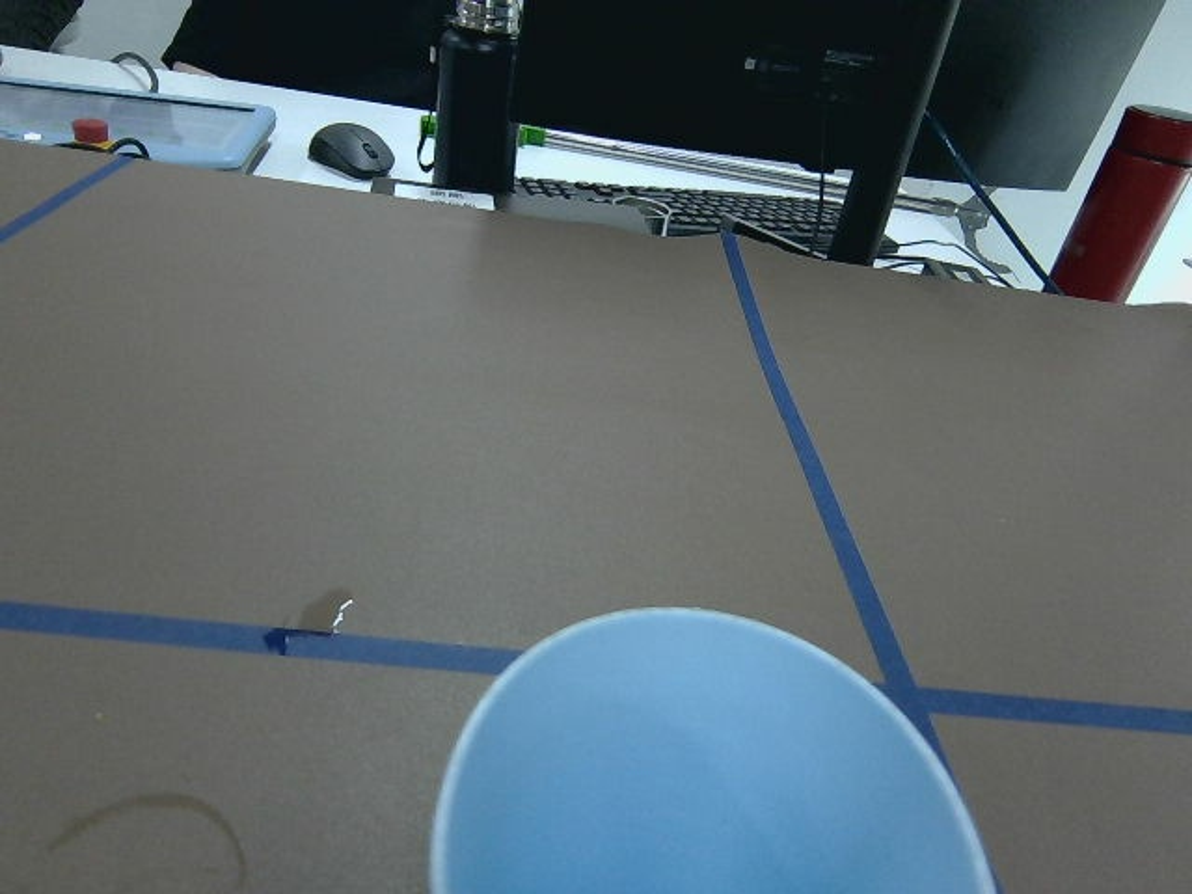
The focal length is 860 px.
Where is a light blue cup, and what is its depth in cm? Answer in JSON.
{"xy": [663, 749], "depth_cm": 17.5}
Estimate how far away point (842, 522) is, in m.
0.341
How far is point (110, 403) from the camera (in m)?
0.329
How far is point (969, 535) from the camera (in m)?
0.348
